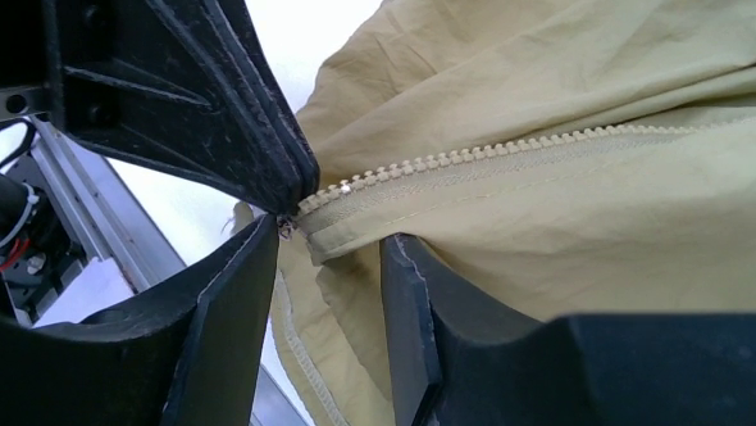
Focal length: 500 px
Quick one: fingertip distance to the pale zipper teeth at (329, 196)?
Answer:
0.011 m
